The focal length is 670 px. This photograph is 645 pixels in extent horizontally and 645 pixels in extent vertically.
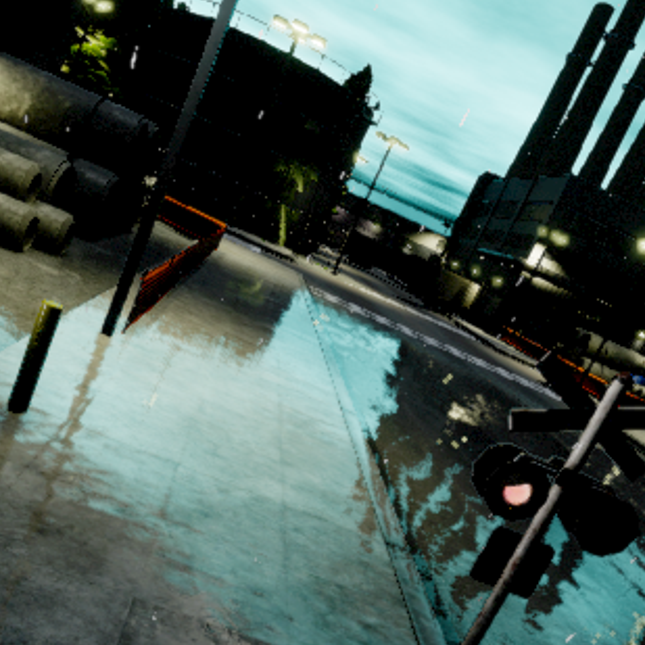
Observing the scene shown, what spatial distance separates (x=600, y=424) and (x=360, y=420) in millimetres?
8895

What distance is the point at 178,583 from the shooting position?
199 inches

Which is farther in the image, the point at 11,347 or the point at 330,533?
the point at 11,347

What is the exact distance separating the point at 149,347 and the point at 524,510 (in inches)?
309

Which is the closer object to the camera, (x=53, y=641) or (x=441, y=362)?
(x=53, y=641)

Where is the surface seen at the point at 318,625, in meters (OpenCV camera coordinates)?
(-0.04, 2.53, 5.34)

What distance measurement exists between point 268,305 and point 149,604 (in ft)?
52.9

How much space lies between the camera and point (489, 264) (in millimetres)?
68800

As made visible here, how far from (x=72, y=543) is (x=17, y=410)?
86.3 inches

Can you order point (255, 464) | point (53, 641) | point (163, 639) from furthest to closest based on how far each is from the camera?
point (255, 464), point (163, 639), point (53, 641)

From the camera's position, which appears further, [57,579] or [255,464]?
[255,464]

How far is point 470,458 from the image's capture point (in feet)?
46.9

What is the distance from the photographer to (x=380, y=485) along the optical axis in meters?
9.25

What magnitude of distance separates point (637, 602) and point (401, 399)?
7.88 m

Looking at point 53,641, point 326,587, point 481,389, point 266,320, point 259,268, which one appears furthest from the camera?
point 259,268

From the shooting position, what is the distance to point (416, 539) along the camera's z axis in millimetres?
8697

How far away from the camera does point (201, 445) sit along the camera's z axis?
7.89m

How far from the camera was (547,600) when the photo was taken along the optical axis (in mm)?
8661

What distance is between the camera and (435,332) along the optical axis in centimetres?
4031

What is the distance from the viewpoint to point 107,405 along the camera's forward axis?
25.7 ft

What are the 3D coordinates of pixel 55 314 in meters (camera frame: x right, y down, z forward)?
(-2.64, -0.05, 6.51)

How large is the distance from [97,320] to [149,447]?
451cm

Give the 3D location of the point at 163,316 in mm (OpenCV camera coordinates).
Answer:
(-3219, -61, 13414)
